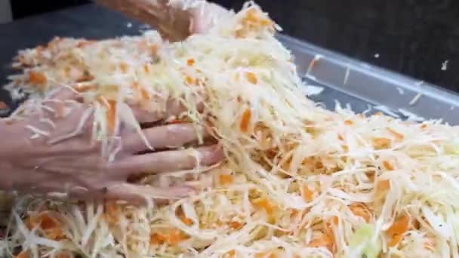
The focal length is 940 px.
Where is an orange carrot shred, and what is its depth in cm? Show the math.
Location: (112, 115)
Edge pixels: (111, 133), (112, 99)
Apparent span = sqrt((112 - 111)^2 + (133 - 99)^2) = 34 px
Real span: about 2.5 cm
Distance = focal length * real span / apparent span = 940 * 2.5 / 34 = 69.1 cm
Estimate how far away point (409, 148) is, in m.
0.735
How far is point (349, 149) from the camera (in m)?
0.734
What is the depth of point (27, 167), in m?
0.689
